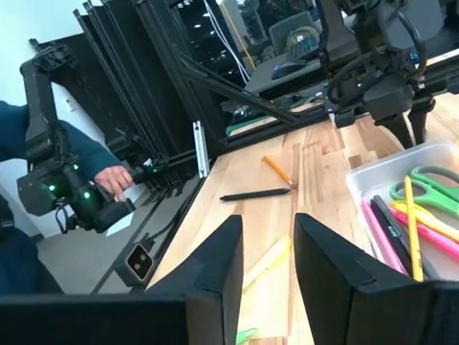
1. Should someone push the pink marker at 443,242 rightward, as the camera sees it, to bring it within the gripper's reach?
no
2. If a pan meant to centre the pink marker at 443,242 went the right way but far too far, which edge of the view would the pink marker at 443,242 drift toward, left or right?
left
